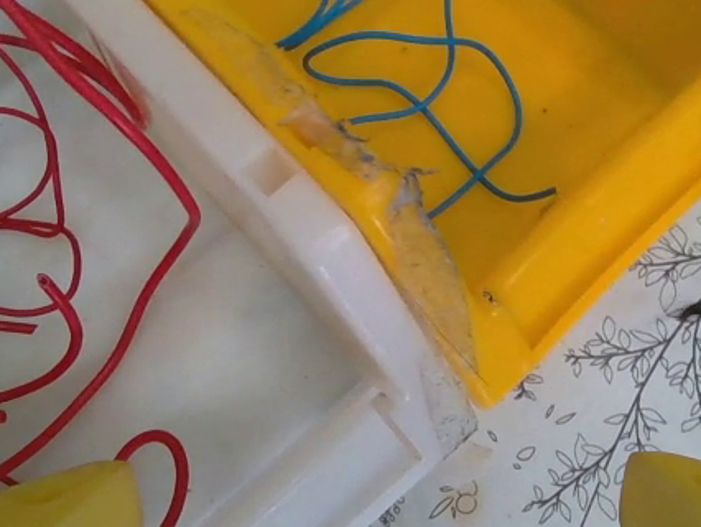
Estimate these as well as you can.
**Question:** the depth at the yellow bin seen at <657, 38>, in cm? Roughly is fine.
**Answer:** 17 centimetres.

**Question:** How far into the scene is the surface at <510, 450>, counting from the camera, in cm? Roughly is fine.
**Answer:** 17 centimetres.

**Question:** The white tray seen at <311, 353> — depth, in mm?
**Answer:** 174 millimetres.

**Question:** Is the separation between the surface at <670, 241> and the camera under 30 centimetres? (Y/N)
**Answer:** Y.

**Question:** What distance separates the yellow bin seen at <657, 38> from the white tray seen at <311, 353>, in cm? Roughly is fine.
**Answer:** 13 centimetres.

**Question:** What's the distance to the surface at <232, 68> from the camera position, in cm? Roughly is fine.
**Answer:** 11 centimetres.

